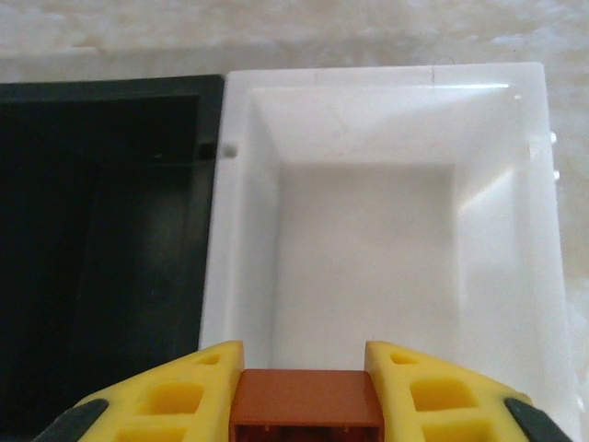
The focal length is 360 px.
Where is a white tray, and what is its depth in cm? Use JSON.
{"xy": [385, 202], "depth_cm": 20.4}
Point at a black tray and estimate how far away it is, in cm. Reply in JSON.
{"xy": [107, 170], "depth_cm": 23.2}
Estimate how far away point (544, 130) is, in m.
0.125
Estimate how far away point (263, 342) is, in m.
0.178
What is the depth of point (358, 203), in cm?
20.6
